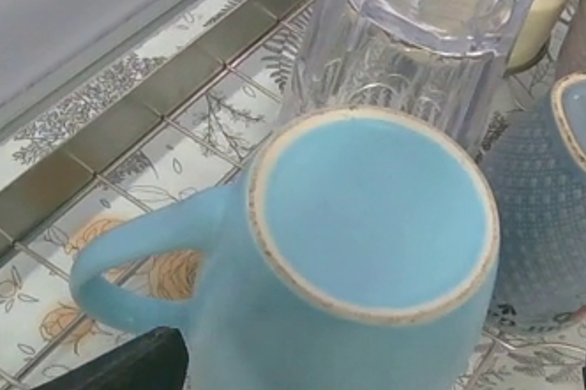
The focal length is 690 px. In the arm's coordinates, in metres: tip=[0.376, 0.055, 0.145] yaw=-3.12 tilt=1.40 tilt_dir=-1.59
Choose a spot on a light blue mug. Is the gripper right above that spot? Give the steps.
Light blue mug: at (332, 316)
Going straight down, the gripper lands at: (376, 350)
Gap right in the picture ≈ -0.012 m
Gap up in the picture ≈ 0.002 m
Picture right, in the arm's axes = (cos(yaw), sin(yaw)) = (cos(-3.12), sin(-3.12)) = (-1.000, -0.022)
Picture up, in the arm's axes = (-sin(yaw), cos(yaw)) = (0.022, -1.000)
Move = gap right · picture right + gap up · picture up = -0.012 · (-1.000, -0.022) + 0.002 · (0.022, -1.000) = (0.012, -0.002) m
New position = tip + move = (0.376, 0.055) + (0.012, -0.002) = (0.388, 0.053) m
Length of the move = √(0.012² + (-0.002)²) = 0.012 m
Lined up (within 0.02 m)? 0.012 < 0.02, so yes
